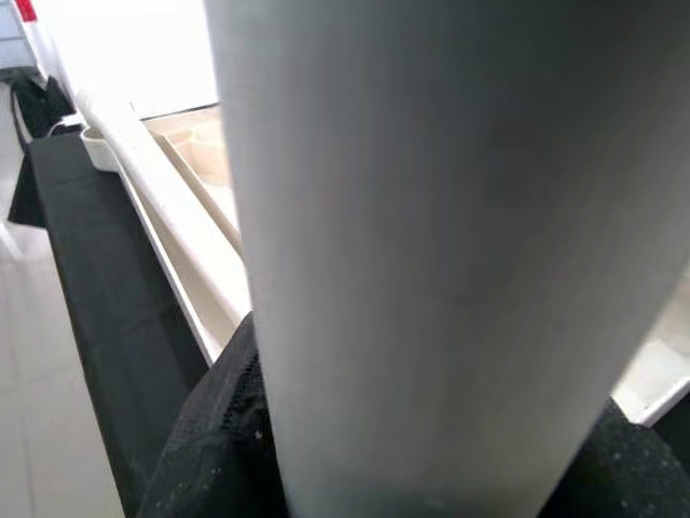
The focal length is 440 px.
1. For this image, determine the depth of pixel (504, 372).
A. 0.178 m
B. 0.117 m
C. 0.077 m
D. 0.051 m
D
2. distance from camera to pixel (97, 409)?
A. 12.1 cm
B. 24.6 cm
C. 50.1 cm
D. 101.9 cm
B
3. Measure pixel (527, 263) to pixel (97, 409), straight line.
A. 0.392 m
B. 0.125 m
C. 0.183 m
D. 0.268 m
D
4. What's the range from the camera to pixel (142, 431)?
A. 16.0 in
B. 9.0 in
B
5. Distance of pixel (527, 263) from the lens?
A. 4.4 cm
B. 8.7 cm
A
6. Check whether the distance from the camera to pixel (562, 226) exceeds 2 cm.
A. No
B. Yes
B
